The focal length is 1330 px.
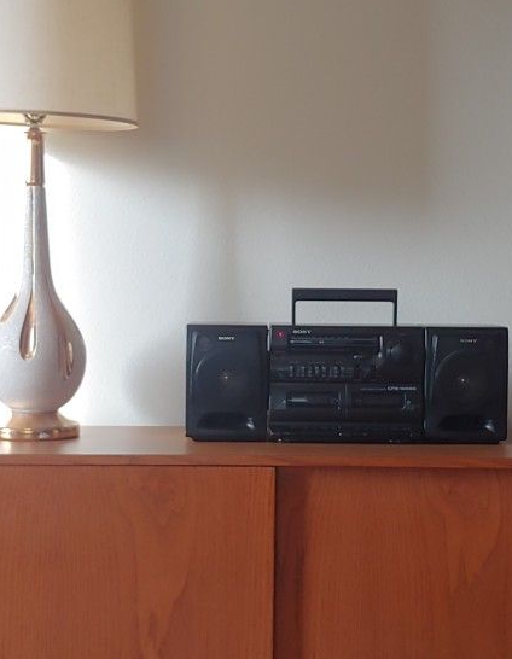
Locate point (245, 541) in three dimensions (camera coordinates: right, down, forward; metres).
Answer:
(-0.02, 0.37, 2.32)

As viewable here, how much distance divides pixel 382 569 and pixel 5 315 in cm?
84

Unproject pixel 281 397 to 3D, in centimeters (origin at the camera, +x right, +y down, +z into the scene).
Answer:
(5, 13, 246)

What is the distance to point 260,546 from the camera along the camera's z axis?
2.32 m

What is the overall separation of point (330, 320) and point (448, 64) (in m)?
0.58

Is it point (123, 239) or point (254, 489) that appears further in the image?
point (123, 239)

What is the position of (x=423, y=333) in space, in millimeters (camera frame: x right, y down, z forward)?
(309, 8, 2462)

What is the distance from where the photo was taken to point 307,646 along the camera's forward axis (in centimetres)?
235

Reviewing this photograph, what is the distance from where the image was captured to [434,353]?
8.06ft

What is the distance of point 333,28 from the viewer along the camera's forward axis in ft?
8.96

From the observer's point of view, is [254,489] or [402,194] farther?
[402,194]

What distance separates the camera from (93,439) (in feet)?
8.19

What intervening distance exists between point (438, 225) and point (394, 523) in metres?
0.71

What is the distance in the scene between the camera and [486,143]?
2.75 meters

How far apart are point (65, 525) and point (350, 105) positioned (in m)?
1.05

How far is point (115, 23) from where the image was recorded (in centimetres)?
241

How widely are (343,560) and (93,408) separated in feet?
2.30

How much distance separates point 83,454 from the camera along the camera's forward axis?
7.58 ft

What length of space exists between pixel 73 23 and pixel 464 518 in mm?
1104

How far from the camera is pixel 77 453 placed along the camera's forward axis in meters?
2.32
